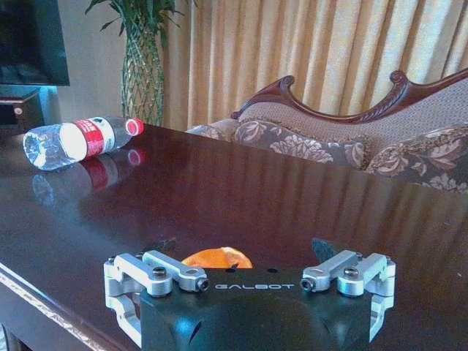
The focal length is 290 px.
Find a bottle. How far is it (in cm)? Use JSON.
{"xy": [80, 141], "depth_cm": 43.8}
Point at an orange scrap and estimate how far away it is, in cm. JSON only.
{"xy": [216, 258], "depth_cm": 23.2}
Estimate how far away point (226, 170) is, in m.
0.47
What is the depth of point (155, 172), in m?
0.45
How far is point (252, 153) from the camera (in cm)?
55.7
